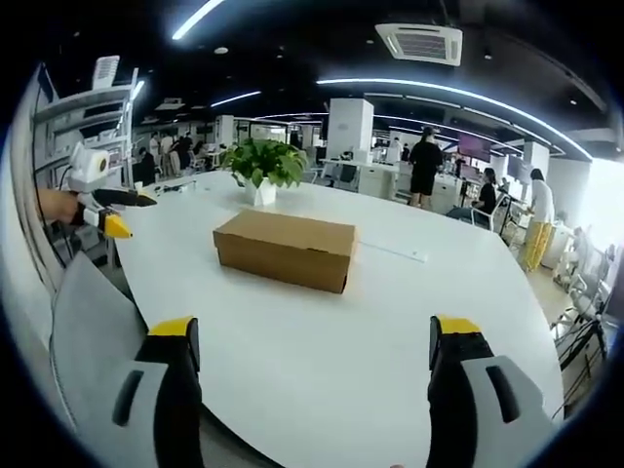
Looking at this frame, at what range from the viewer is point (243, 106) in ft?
17.776

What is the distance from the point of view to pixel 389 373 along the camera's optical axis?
9.09 inches

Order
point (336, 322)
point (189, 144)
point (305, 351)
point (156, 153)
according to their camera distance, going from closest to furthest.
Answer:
1. point (305, 351)
2. point (336, 322)
3. point (156, 153)
4. point (189, 144)

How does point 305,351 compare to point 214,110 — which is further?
point 214,110

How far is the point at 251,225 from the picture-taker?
0.462 metres

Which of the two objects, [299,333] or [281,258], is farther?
[281,258]

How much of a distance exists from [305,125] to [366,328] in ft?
20.584

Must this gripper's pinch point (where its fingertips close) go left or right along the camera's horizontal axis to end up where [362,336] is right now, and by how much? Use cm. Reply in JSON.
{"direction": "right", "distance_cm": 7.1}

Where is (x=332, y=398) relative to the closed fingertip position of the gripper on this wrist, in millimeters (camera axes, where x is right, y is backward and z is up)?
(15, -72, -163)

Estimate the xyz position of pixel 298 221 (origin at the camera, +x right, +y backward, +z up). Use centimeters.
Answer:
(-3.4, -49.9, 2.0)

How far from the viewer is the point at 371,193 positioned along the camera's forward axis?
3222 millimetres

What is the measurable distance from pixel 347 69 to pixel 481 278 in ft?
14.020

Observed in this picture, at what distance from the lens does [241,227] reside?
0.445 metres

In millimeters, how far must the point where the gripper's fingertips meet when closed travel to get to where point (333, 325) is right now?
227

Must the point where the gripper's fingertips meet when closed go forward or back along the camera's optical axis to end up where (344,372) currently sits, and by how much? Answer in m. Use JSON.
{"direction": "forward", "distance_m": 0.110}

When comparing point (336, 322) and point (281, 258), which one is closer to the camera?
point (336, 322)

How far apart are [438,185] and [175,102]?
22.653 feet

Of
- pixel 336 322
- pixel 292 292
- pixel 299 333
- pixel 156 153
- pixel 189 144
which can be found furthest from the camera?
pixel 189 144

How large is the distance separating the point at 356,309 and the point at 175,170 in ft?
19.183

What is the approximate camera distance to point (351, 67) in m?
3.009

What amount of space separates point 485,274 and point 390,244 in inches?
13.41

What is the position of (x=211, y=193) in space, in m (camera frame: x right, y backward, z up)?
(-0.583, -1.066, 0.210)

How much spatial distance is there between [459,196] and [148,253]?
388.0cm

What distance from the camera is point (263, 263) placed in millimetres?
422

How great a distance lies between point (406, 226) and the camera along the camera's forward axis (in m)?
0.776

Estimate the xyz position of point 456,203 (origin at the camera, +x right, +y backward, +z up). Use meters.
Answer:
(2.234, -2.608, 0.417)

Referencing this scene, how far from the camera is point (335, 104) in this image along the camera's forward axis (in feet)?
16.673
